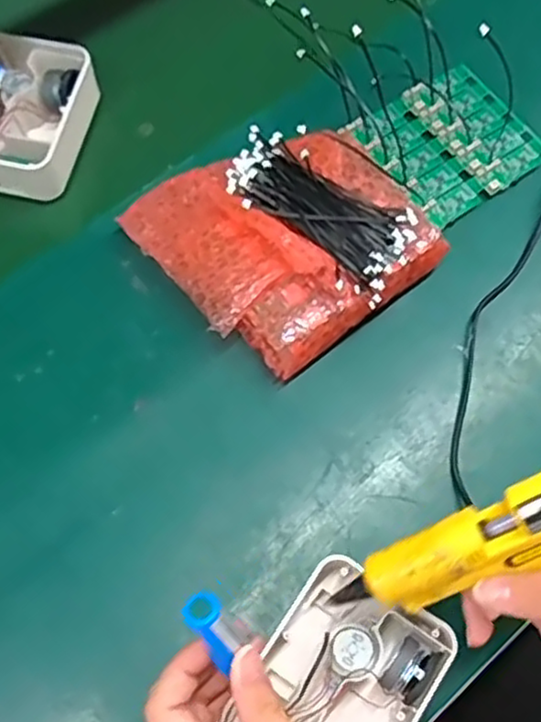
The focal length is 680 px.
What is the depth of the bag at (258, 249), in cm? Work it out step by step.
Edge pixels: (177, 174), (328, 350)
True size ≈ 17.6 cm
Size in pixels = √((328 - 177)² + (350 - 174)²) = 232 px
Depth = focal length × true size / size in pixels = 680 × 17.6 / 232 = 51.6 cm
